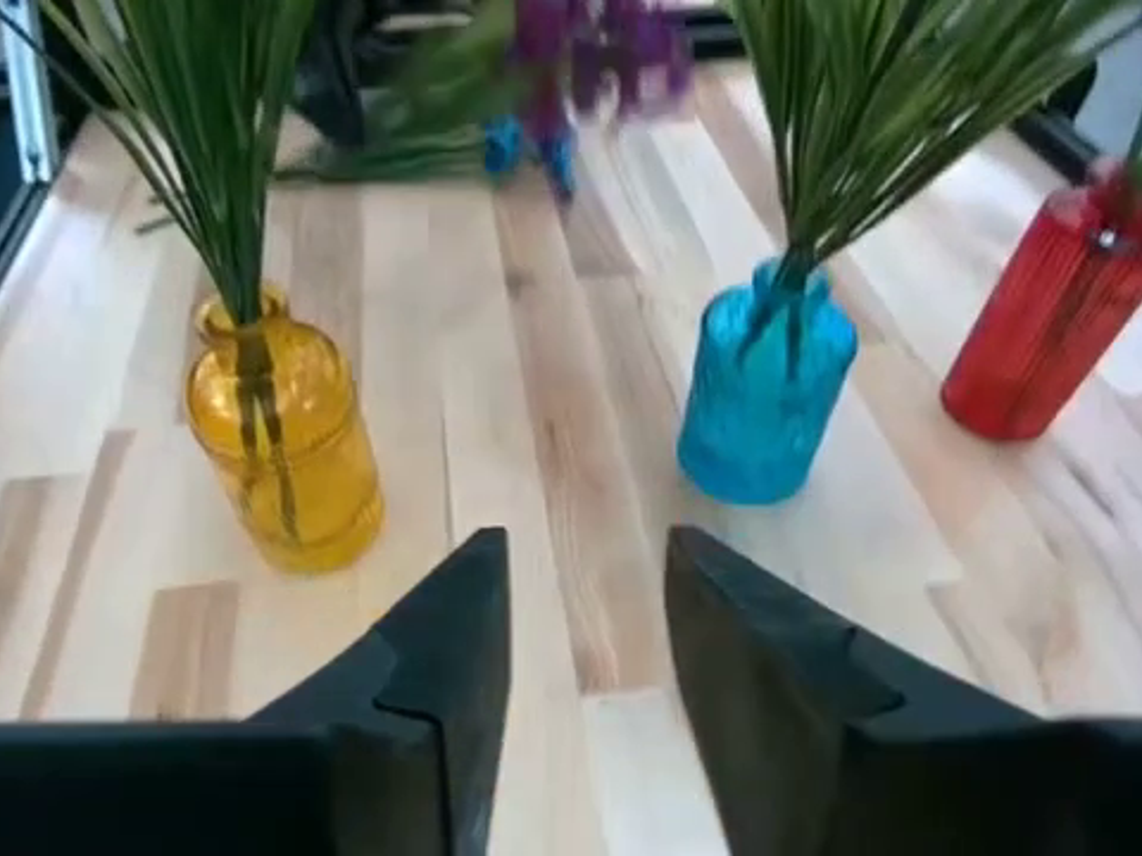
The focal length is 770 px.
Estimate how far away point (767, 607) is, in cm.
7.8
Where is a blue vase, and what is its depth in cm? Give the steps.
Position in the image: (764, 391)
Opposite edges: (696, 355), (834, 408)
Span in the image = √((834 - 696)² + (408 - 355)²) = 148 px
Physical span ≈ 6.1 cm
Depth = focal length × physical span / span in the image = 770 × 6.1 / 148 = 31.7 cm
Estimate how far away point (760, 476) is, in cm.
34.6
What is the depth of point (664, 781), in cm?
27.9
